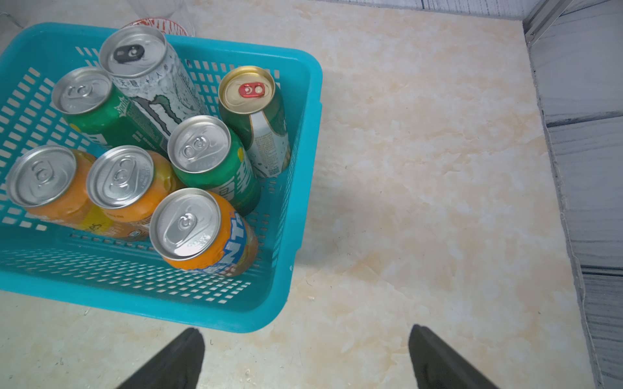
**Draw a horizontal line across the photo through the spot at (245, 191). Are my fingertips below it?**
Yes.

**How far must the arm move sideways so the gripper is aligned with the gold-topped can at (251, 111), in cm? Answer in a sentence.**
Centering the tool tip on the gold-topped can at (251, 111) calls for a sideways translation of 5.2 cm to the left.

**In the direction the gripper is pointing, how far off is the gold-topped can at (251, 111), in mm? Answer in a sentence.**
The gripper's remaining advance to be level with the gold-topped can at (251, 111) is 149 mm.

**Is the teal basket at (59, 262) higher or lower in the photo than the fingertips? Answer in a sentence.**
The teal basket at (59, 262) is higher in the photo.

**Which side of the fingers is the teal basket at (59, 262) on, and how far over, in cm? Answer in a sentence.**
Measured sideways from the fingers, the position of the teal basket at (59, 262) is 24.4 cm to the left.

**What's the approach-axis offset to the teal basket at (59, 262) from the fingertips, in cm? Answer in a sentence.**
The approach depth from the fingertips to the teal basket at (59, 262) is about 10.2 cm.

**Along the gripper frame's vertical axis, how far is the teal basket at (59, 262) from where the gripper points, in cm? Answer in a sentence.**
The up/down move of the end effector in its own frame that lines it up with the teal basket at (59, 262) is 5.4 cm down.

